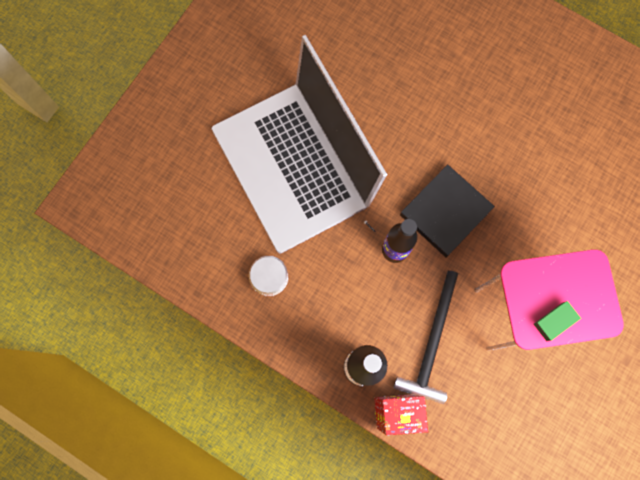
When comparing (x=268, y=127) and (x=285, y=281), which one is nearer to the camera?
(x=285, y=281)

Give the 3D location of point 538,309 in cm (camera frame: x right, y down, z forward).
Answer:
(39.3, 12.5, 121.8)

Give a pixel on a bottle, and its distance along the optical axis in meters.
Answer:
(400,241), 1.350 meters

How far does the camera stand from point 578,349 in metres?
1.476

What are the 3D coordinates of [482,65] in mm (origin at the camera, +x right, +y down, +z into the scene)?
(387, -416, 1613)

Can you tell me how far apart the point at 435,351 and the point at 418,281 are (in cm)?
15.9

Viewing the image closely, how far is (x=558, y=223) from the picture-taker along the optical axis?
1.534 metres

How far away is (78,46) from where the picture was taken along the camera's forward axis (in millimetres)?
2462

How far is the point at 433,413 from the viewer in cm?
144.6

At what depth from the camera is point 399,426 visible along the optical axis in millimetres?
1255

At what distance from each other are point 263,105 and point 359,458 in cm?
120.4

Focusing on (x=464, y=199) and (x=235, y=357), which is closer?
(x=464, y=199)

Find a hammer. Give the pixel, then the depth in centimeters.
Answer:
(431,348), 144.9 centimeters

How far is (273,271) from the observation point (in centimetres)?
147.2

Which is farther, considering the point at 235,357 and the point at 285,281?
the point at 235,357

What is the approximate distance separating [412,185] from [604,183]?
1.448 feet

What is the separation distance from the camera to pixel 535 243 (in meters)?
1.524

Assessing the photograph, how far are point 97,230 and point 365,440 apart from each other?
1.140m

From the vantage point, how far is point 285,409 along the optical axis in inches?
86.66
